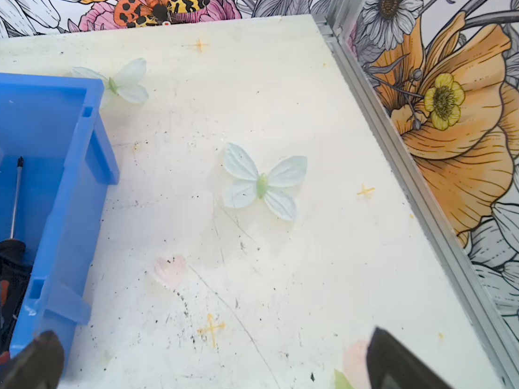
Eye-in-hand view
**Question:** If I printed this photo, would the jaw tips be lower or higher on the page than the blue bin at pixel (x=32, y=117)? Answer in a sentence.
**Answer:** The jaw tips are lower in the photo.

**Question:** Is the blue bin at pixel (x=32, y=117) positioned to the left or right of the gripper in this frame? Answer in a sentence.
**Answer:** The side of the gripper that the blue bin at pixel (x=32, y=117) is on is the left.

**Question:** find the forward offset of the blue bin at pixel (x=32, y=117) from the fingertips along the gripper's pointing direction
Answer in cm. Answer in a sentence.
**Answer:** Along the tool axis, the blue bin at pixel (x=32, y=117) sits beyond the tool tip by 24.8 centimetres.

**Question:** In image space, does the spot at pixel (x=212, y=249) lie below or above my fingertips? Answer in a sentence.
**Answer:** The spot at pixel (x=212, y=249) appears above the fingertips in the picture.

